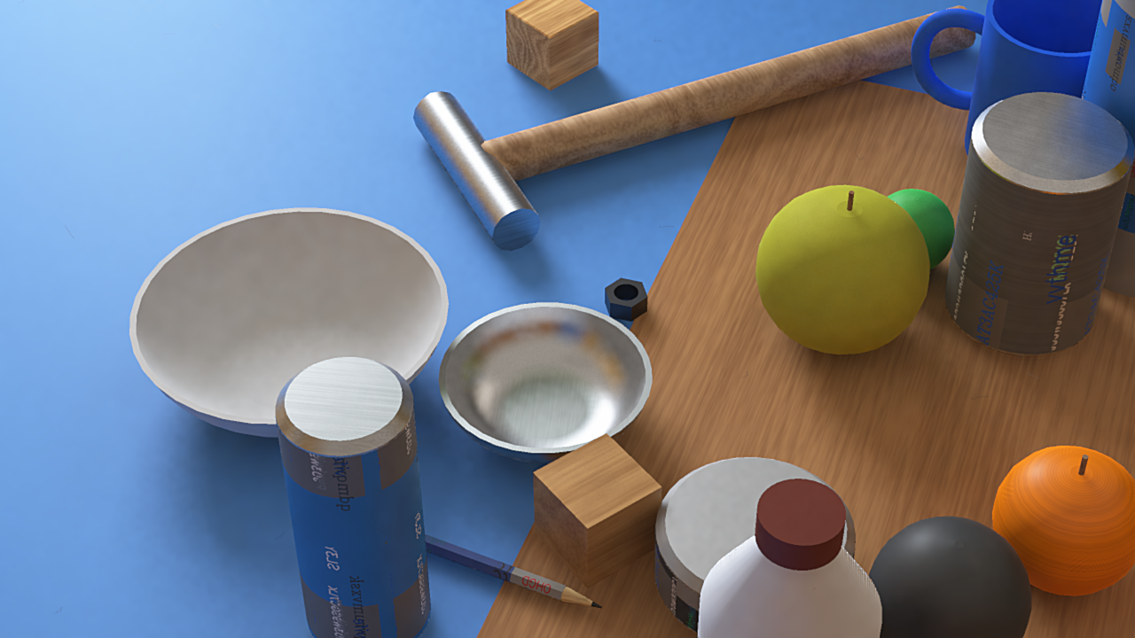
How much more distant from the viewpoint is the nut near [628, 292] than the block near [596, 509]?
(A) 3 centimetres
(B) 15 centimetres
(C) 7 centimetres
(B) 15 centimetres
Length of the straight line joining the nut near [628, 292] and the hammer near [645, 120]?
(A) 26 centimetres
(B) 12 centimetres
(C) 56 centimetres
(D) 118 centimetres
(B) 12 centimetres
How much distance separates the camera from the bowl near [283, 309]?
(A) 98 centimetres
(B) 145 centimetres
(A) 98 centimetres
